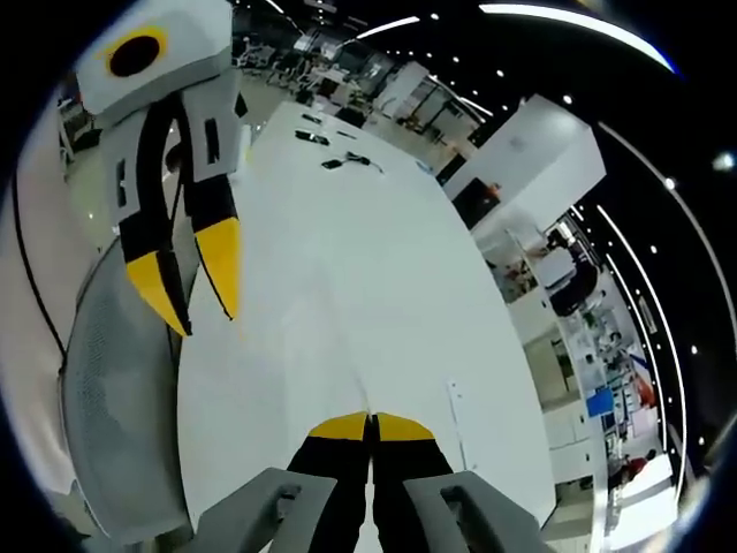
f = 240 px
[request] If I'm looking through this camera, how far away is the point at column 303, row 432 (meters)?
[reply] 0.335
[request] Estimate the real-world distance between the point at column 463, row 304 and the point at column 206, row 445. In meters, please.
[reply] 0.817
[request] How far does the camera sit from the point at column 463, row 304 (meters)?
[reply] 0.807
